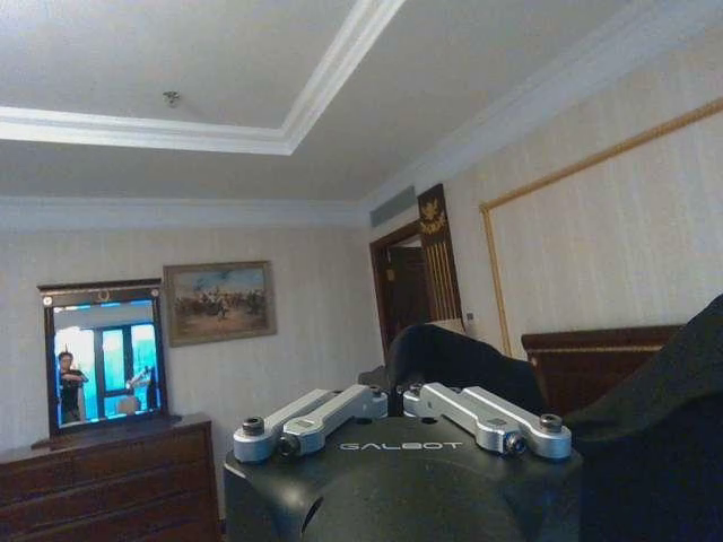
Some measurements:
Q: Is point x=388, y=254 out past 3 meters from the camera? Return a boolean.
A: True
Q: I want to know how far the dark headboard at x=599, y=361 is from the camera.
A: Depth: 2.04 meters.
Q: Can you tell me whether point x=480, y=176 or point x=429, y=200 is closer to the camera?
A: I'd say point x=480, y=176.
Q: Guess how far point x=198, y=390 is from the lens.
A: 3.26 meters, roughly.
